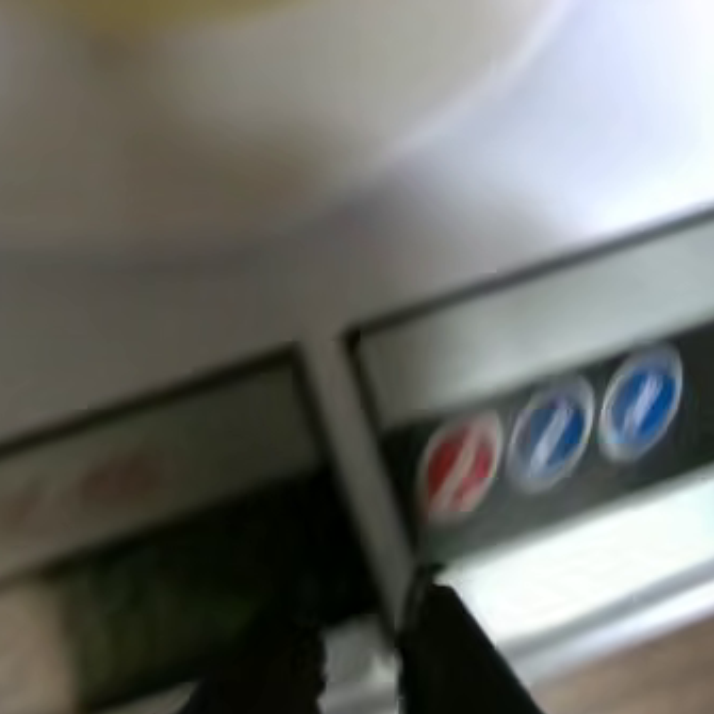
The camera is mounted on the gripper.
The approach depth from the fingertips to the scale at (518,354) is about 1.7 cm.
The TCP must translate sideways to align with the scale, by 2.2 cm to the right.
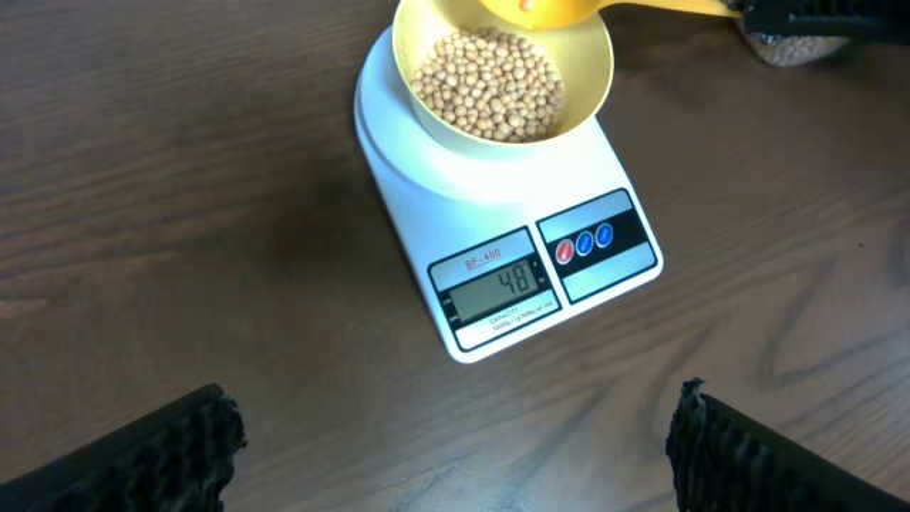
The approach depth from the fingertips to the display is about 17.2 cm.
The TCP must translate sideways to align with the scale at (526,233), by 4.1 cm to the right.
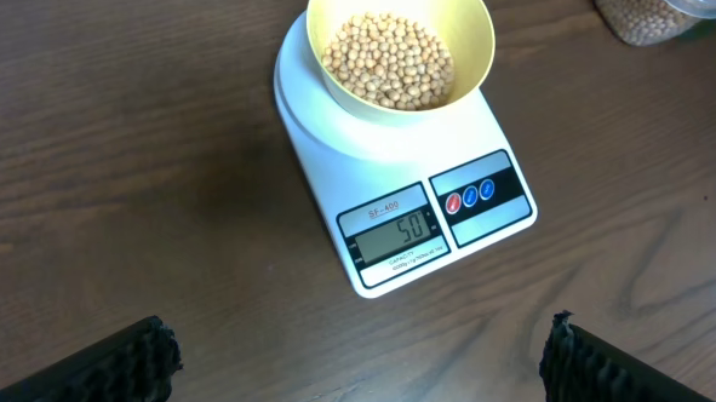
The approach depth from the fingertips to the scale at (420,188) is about 18.7 cm.
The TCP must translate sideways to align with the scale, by 4.1 cm to the right.
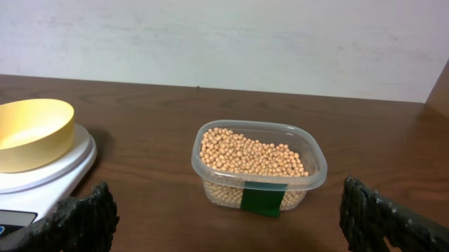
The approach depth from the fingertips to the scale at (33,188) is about 13.6 cm.
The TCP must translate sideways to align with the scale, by 22.2 cm to the left.
